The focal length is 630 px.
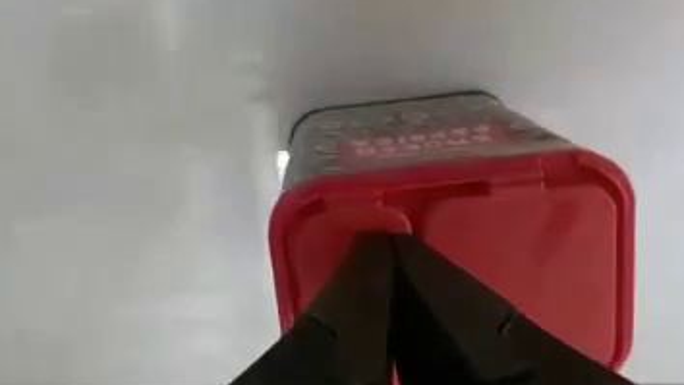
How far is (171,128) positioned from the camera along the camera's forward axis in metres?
0.19

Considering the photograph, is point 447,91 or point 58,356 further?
point 58,356

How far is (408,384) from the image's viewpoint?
0.09 meters

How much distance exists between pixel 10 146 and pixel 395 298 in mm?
150

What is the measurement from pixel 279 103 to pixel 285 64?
1.2cm

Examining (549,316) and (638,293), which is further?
(638,293)

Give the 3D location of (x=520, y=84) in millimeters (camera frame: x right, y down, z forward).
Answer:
(54, -33, 189)

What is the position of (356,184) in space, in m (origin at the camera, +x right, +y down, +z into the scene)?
(0.002, -0.001, 0.105)

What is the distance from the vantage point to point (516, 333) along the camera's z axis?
0.07m

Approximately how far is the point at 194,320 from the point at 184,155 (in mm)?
55

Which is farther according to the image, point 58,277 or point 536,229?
point 58,277

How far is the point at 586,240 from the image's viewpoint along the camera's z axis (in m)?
0.11

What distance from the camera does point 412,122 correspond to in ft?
0.49

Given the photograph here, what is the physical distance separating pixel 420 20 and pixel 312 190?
0.10 meters

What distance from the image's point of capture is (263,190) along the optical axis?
0.20 metres

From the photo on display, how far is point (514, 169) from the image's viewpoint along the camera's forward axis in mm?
107

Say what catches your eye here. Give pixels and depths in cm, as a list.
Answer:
- red spice box (451,238): 10.7 cm

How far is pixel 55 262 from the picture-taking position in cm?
19.8
